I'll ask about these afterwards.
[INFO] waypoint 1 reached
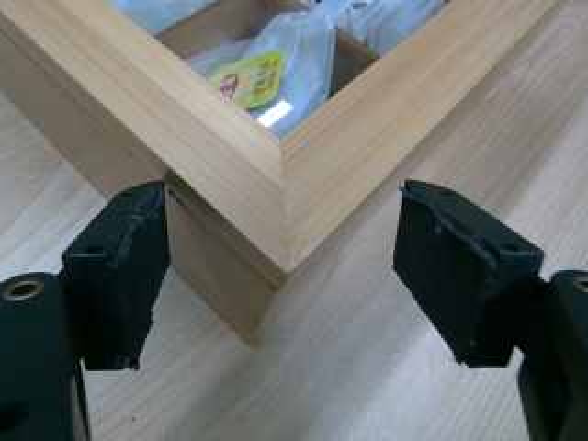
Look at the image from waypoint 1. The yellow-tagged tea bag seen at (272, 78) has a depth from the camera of 12.5 cm.
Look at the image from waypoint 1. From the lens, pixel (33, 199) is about 16.6 cm away.
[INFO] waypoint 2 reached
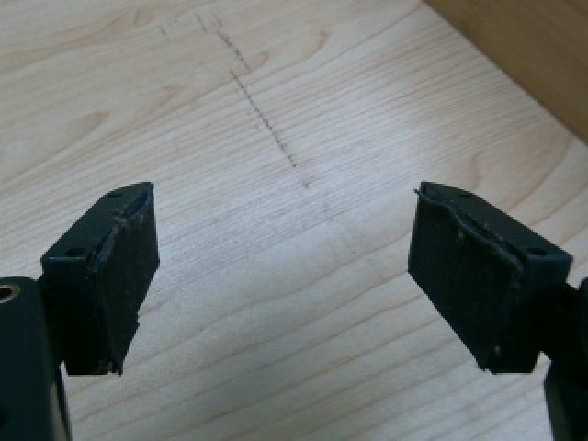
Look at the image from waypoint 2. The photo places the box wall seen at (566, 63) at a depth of 17.0 cm.
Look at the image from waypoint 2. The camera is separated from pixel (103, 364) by 7.4 cm.
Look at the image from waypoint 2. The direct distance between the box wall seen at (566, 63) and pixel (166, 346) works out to 18.9 cm.
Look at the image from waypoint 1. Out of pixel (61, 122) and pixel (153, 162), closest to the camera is pixel (153, 162).
